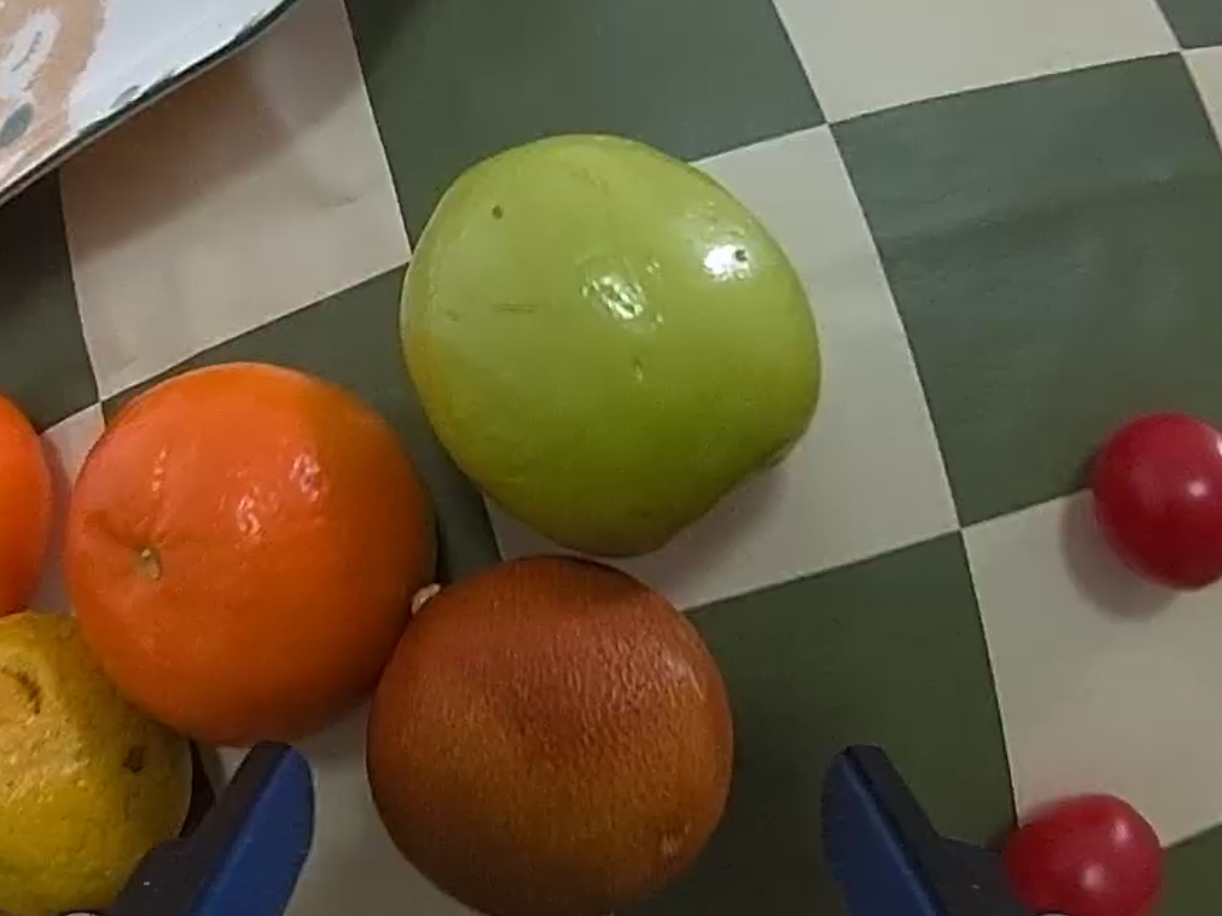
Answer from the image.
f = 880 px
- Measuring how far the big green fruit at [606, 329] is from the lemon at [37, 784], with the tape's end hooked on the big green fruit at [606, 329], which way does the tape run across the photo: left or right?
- Left
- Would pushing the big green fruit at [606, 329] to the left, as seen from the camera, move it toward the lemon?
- Yes
